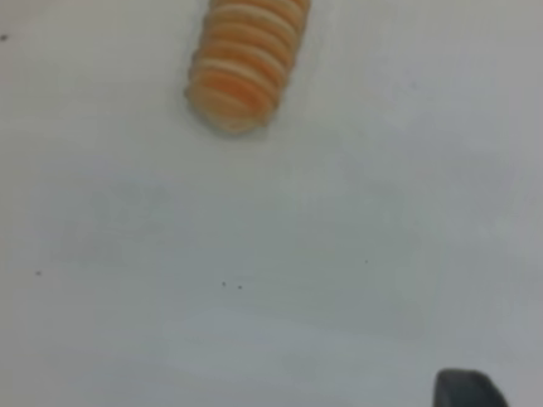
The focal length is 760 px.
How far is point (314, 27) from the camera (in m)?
0.539
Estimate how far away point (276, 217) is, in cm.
47.5
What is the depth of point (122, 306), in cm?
44.2
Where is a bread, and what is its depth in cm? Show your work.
Location: (245, 58)
Edges: (205, 21), (297, 49)
Size in pixels = √((297 − 205)² + (49 − 21)²) = 96 px
True size ≈ 6.2 cm
Depth = focal length × true size / size in pixels = 760 × 6.2 / 96 = 49.1 cm
